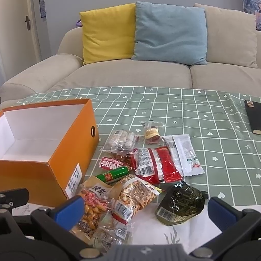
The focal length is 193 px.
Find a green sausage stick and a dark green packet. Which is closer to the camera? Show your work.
Green sausage stick: pixel (114, 175), depth ~ 36.1 cm
Dark green packet: pixel (181, 205), depth ~ 30.5 cm
Comparison: 30.5 < 36.1
Closer to the camera: dark green packet
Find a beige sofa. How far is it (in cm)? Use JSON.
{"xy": [175, 77], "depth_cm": 82.9}
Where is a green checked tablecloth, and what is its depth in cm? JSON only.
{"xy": [226, 133], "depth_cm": 48.5}
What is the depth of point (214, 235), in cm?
27.7
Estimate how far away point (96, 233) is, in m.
0.24
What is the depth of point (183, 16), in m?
0.91
